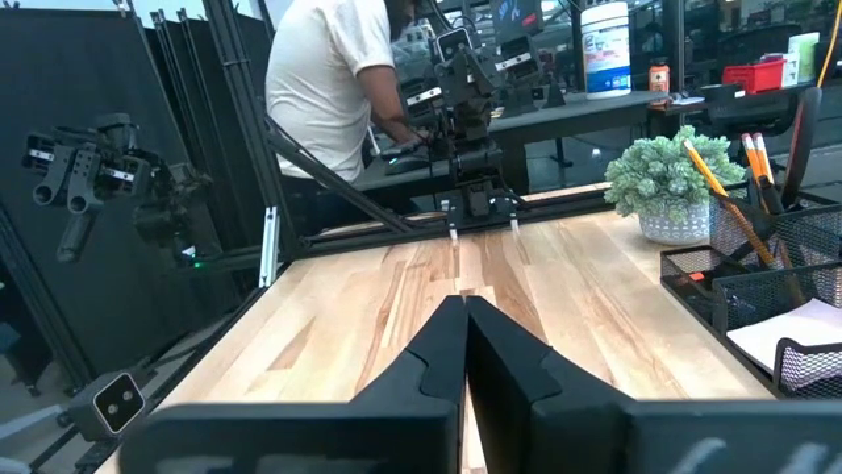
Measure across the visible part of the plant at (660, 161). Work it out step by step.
Physical size ≈ 9.9 cm
Edge pixels: (644, 139), (692, 204)
Size in the image = √((692 − 644)² + (204 − 139)²) = 81 px
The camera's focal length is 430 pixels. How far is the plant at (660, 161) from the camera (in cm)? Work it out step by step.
Depth = focal length × physical size / size in the image = 430 × 9.9 / 81 = 52.6 cm
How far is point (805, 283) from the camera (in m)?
0.35
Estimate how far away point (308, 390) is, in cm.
41.1
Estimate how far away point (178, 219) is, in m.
0.80
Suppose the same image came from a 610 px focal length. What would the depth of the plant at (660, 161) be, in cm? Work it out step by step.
Depth = focal length × physical size / size in the image = 610 × 9.9 / 81 = 74.6 cm
